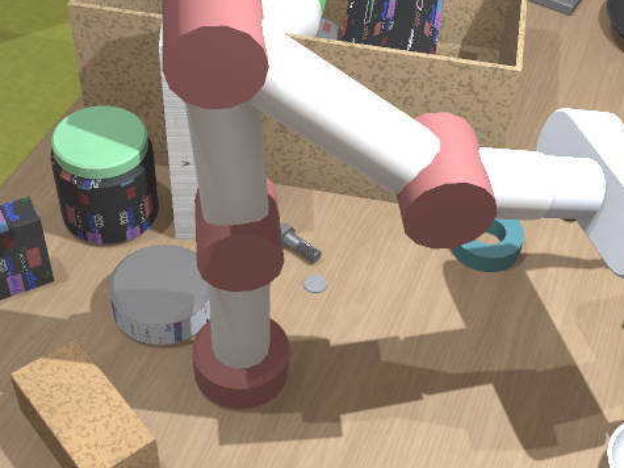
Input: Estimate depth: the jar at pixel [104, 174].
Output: Estimated at 84.8cm.
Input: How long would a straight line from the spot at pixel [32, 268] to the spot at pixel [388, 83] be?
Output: It comes to 33.4cm.
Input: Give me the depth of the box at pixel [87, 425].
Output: Roughly 72.9cm from the viewpoint.
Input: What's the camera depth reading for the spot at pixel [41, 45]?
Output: About 212.6cm.
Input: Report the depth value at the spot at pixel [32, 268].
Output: About 85.7cm.
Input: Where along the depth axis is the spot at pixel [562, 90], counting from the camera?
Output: That's 108.4cm.
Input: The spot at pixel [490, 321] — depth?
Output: It's roughly 86.8cm from the lens.
